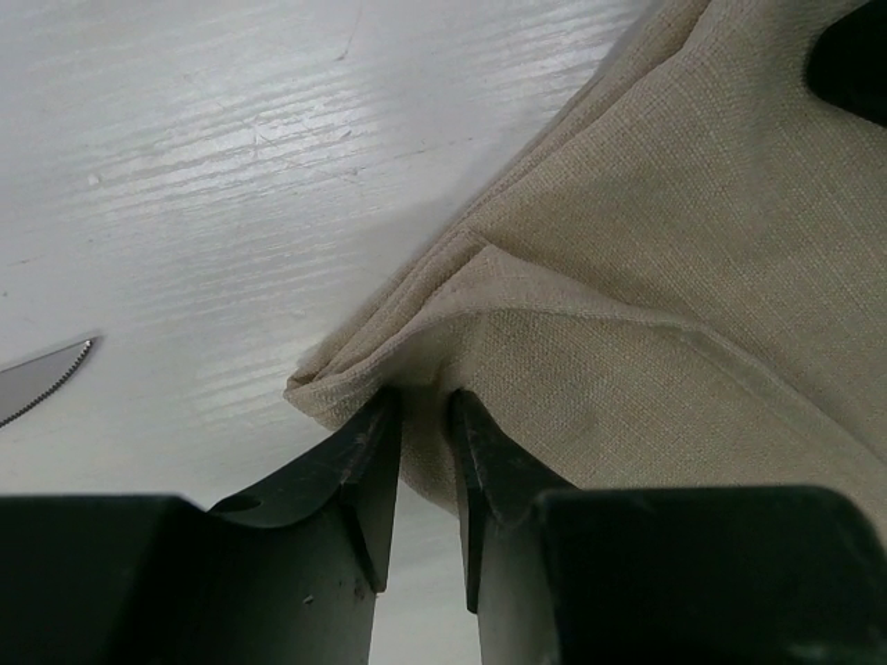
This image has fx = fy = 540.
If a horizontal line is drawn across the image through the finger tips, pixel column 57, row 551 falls below it.
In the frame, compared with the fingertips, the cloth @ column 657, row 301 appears higher.
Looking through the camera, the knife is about 0.152 metres away.
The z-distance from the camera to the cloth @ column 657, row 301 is 0.143 metres.
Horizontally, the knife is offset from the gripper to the left.
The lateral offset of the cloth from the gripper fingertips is 0.061 metres to the right.
